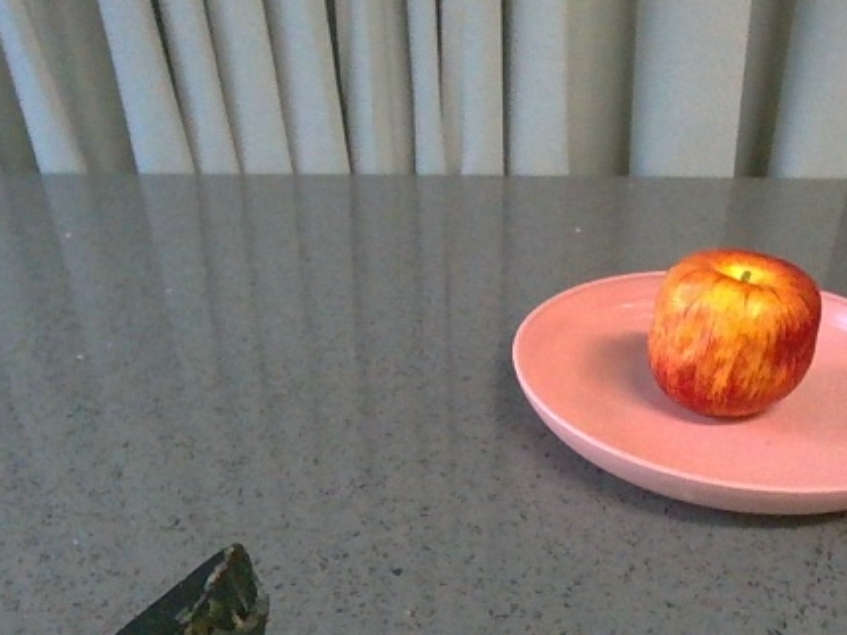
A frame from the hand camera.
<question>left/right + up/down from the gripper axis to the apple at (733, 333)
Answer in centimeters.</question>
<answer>Right: 8.1 centimeters, down: 6.5 centimeters.</answer>
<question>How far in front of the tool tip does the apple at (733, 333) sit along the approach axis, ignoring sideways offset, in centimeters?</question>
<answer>19.9 centimeters.</answer>
